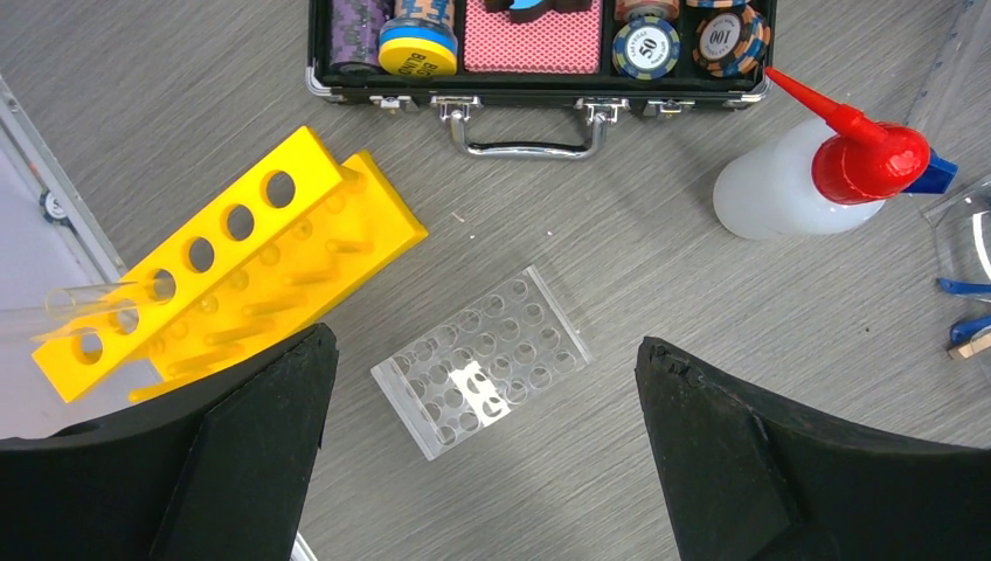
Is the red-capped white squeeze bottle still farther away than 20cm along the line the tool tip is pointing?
No.
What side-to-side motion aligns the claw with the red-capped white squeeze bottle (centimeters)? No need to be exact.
right by 15
